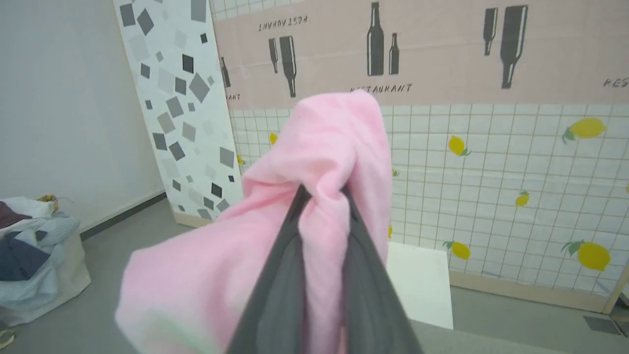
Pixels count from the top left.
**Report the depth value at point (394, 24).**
That's 0.627 metres.

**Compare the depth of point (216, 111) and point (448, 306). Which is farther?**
Point (216, 111) is more distant.

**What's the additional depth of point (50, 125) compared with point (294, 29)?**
Roughly 0.366 metres farther from the camera.

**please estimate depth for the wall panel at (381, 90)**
It's 0.693 metres away.

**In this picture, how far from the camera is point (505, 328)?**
The camera is 0.671 metres from point (505, 328).

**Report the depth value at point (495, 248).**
It's about 0.715 metres away.

